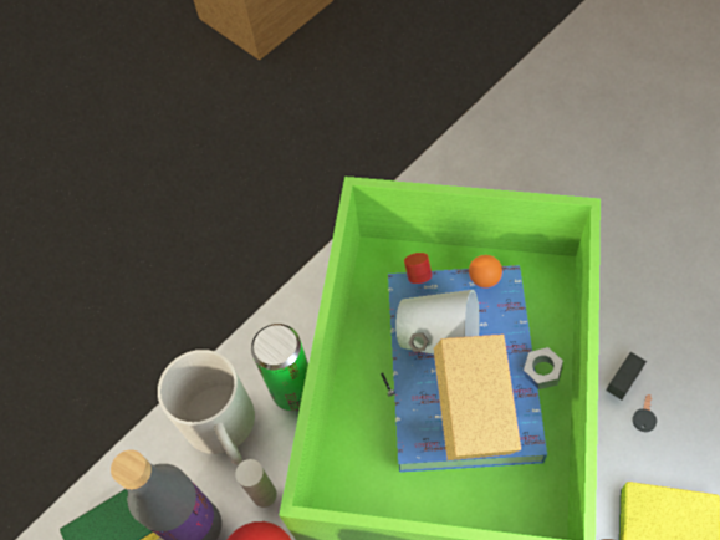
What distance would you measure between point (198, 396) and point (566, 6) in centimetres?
193.7

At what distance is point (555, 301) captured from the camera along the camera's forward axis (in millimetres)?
1021

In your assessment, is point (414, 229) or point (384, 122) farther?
point (384, 122)

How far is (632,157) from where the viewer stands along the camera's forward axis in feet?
3.680

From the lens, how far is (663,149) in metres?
1.124

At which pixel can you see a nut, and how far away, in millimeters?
(539, 358), 937 millimeters

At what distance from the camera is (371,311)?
1.034 m

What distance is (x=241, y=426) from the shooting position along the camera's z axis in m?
0.940

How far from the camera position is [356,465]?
941 mm

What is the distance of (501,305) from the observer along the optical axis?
3.244 ft

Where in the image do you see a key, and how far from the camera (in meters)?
(644, 417), 0.940 meters

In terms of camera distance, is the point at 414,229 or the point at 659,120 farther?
the point at 659,120

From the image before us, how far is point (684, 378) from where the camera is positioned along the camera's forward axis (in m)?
0.963

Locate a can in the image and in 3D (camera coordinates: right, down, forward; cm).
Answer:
(281, 363), at (-8.1, 9.7, 86.7)

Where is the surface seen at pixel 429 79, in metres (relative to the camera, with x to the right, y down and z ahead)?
(0.200, -0.547, 2.382)

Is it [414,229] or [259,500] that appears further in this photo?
[414,229]

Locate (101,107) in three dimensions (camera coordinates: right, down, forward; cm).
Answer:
(-74.0, -46.5, 241.8)

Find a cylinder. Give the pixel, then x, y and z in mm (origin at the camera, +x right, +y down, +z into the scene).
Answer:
[418, 268], at (69, -2, 984)

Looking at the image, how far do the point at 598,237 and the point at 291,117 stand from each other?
60.80 inches

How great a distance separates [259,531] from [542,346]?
393mm

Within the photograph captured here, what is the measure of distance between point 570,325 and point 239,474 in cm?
43.0
